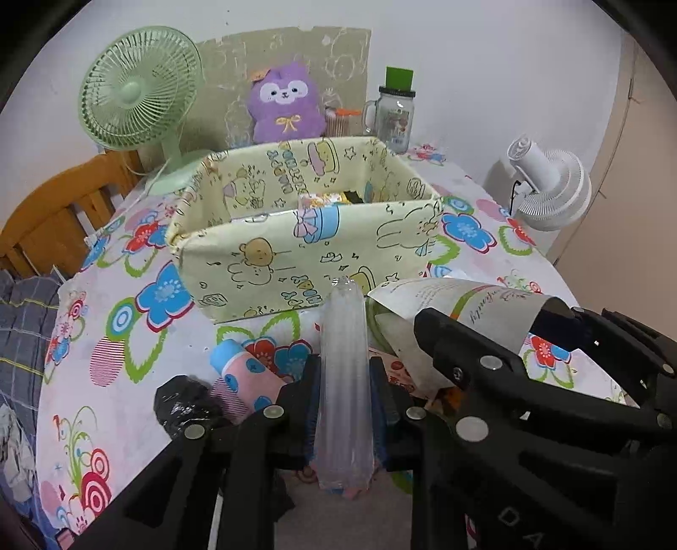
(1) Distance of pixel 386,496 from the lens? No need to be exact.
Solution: 5 inches
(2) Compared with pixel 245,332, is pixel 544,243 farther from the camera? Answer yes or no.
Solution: yes
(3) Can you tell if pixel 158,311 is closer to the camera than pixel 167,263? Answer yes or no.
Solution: yes
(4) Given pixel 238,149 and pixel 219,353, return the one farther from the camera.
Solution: pixel 238,149
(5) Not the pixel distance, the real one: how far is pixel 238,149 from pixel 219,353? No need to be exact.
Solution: 8 inches
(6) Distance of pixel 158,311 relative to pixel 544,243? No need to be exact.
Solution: 58 inches
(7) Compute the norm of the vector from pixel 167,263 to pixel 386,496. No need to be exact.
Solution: 13 inches
